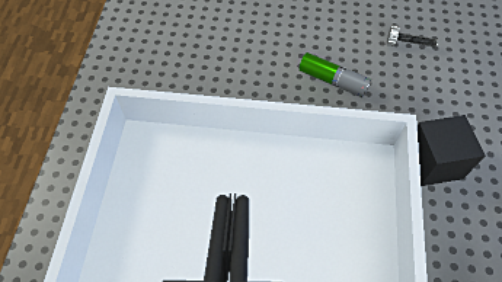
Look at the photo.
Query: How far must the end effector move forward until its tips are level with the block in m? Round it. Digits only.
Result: 0.15
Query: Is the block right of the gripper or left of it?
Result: right
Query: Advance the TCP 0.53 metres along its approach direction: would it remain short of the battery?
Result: nope
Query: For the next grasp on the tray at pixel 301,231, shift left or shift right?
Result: right
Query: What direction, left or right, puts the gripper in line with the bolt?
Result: right
